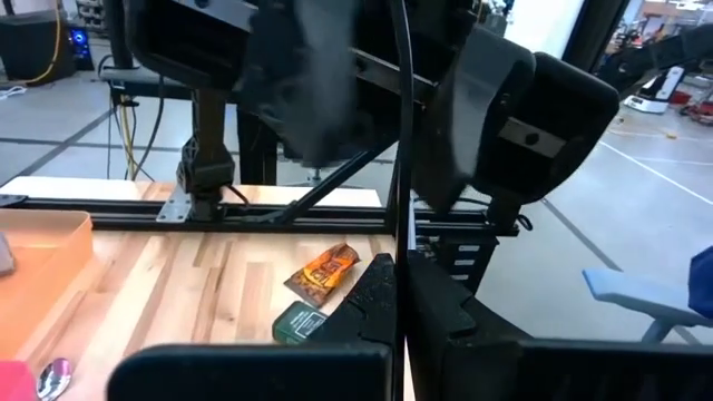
| point (217, 35) distance from point (39, 127) (meters) | 3.82 |
| closer to viewer point (89, 49) vs point (40, 240) | point (40, 240) |
| range point (89, 49) to point (21, 20) (meters) | 0.72 |
| lens-to-point (39, 127) distance (meters) | 2.91 |
| measured depth of point (21, 20) (meters) | 3.56 |
